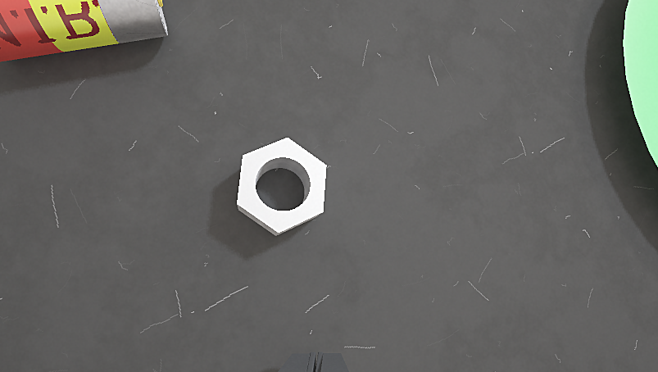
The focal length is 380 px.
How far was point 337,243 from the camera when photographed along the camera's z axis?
0.159 meters

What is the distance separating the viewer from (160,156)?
152mm

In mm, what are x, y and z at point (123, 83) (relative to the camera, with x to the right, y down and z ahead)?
(-84, -42, 155)

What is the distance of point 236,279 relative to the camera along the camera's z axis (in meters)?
0.149

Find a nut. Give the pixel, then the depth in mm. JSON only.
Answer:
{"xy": [292, 162], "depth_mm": 150}

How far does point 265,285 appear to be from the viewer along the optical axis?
15.0 centimetres

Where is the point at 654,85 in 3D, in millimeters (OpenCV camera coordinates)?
(172, -53, 197)

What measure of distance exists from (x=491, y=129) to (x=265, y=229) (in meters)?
0.120

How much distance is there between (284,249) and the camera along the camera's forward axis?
155 millimetres

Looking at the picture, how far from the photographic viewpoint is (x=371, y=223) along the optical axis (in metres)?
0.164

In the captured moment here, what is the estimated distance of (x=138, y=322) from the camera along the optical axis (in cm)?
13.9

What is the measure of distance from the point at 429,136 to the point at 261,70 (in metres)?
0.083

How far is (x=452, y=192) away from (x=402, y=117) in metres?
0.042

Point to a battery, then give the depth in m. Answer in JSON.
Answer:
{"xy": [67, 20], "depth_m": 0.131}

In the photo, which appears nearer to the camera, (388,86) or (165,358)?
(165,358)

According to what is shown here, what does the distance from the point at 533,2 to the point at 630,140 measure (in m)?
0.091

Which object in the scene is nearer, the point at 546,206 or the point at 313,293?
the point at 313,293

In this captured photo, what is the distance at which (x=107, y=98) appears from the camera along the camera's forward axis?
0.501 feet

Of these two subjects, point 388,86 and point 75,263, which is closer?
point 75,263
